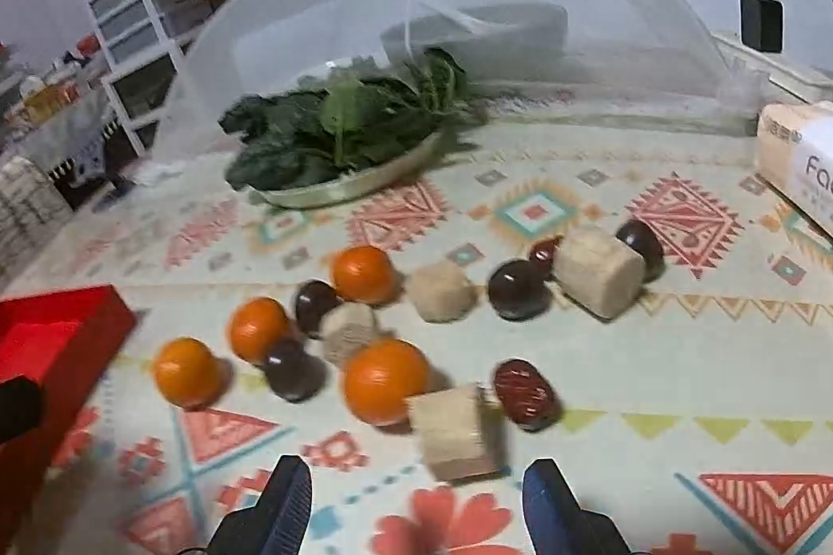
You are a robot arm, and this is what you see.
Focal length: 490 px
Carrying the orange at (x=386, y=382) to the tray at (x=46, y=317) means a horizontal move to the left in the frame.
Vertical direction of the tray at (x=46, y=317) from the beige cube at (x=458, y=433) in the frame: up
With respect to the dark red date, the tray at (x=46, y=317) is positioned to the left in the frame.
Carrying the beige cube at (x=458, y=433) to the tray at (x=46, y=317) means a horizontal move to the left in the frame.
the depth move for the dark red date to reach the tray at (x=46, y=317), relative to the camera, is farther
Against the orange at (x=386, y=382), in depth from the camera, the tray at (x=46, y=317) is farther.
